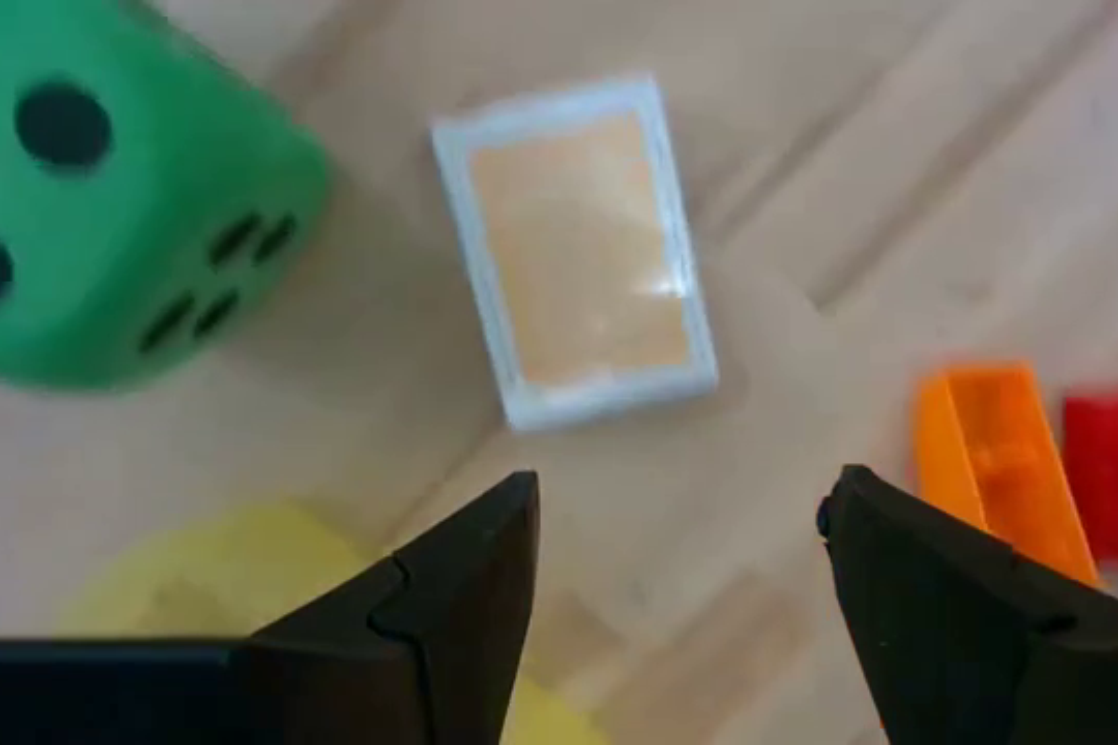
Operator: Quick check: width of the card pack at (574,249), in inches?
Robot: 2.6 inches
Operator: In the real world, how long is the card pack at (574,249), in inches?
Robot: 3.7 inches
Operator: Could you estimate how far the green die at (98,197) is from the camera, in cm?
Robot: 12.4 centimeters
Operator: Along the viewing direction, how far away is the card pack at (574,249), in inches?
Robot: 7.7 inches
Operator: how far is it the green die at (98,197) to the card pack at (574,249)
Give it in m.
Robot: 0.110 meters
